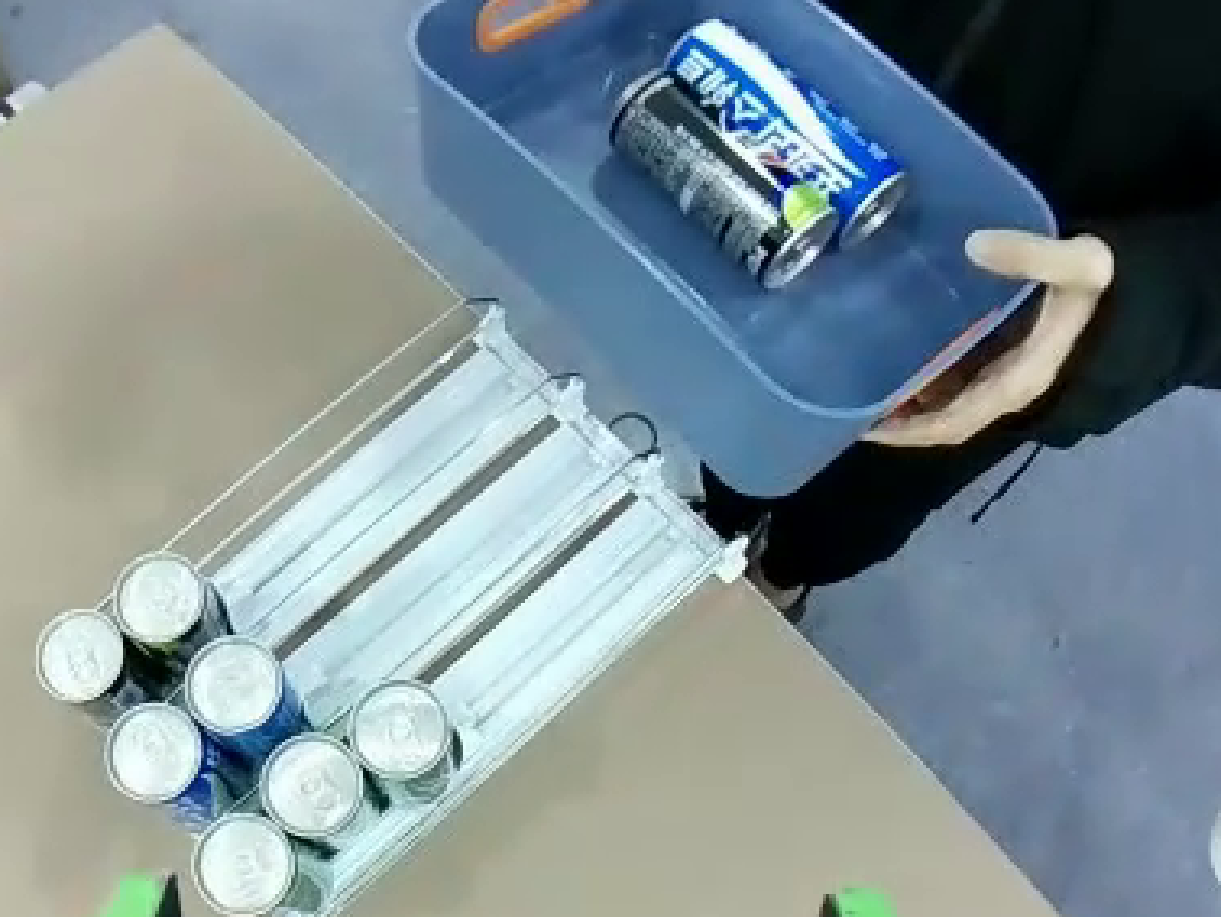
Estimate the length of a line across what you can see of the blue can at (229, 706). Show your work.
Physical size ≈ 5.0 cm
Edge pixels: (201, 728), (279, 670)
Size in the image = √((279 − 201)² + (728 − 670)²) = 97 px
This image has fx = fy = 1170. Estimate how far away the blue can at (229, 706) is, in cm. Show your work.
Depth = focal length × physical size / size in the image = 1170 × 5.0 / 97 = 60.3 cm
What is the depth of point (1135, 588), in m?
1.72
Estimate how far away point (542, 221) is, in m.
0.50
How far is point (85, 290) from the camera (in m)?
0.83
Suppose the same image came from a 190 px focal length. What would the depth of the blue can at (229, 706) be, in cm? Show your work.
Depth = focal length × physical size / size in the image = 190 × 5.0 / 97 = 9.8 cm
